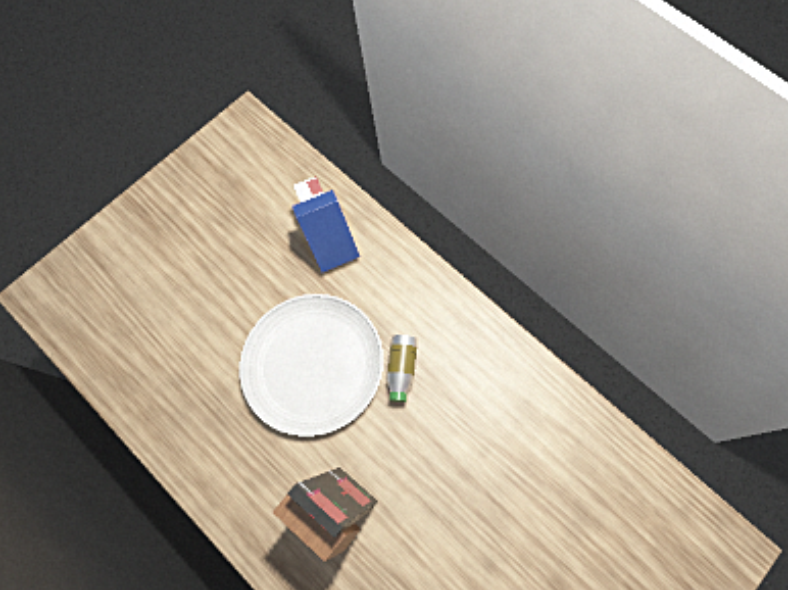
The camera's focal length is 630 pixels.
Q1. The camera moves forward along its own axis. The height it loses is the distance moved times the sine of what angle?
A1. About 72°

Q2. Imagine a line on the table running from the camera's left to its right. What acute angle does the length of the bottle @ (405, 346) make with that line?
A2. About 83°

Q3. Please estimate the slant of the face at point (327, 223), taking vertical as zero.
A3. About 31°

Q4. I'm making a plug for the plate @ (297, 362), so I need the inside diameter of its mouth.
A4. About 23.3 cm

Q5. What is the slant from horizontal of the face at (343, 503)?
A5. About 79°

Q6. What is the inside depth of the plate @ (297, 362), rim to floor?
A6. About 2.4 cm

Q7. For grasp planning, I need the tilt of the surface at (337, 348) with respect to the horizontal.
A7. About 0°

